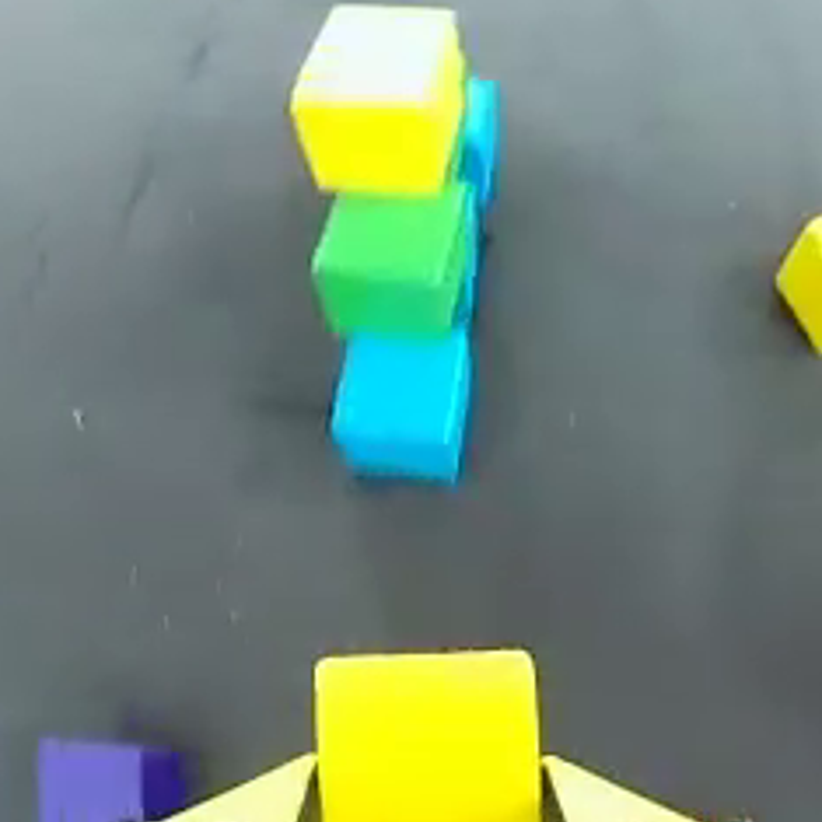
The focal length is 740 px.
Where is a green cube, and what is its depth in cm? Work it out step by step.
Pixel: (390, 260)
Edge pixels: (316, 257), (466, 257)
Size in the image = 466 - 316 = 150 px
Actual size: about 3.4 cm
Distance = focal length * actual size / size in the image = 740 * 3.4 / 150 = 16.8 cm
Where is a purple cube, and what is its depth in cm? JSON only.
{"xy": [96, 785], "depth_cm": 15.5}
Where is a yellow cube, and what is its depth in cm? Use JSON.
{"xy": [431, 743], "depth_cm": 10.4}
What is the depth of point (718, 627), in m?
0.19
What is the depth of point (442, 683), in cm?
11.0
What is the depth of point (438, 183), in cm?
15.8
